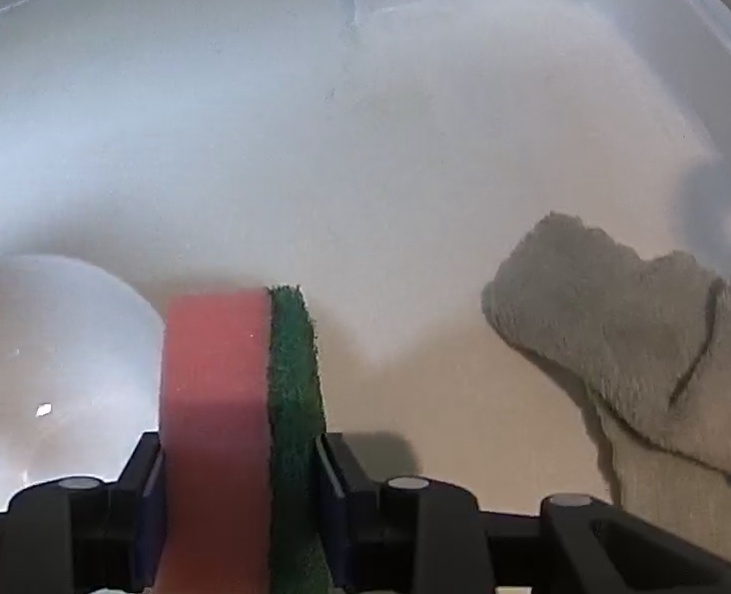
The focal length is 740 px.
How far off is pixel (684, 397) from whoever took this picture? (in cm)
22.7 centimeters
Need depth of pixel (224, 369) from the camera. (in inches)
5.5 inches
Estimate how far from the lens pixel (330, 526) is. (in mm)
114 millimeters
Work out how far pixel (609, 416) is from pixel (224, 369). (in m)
0.159 meters
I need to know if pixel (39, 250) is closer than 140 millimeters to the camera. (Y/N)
N
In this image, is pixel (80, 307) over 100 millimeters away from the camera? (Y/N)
Y
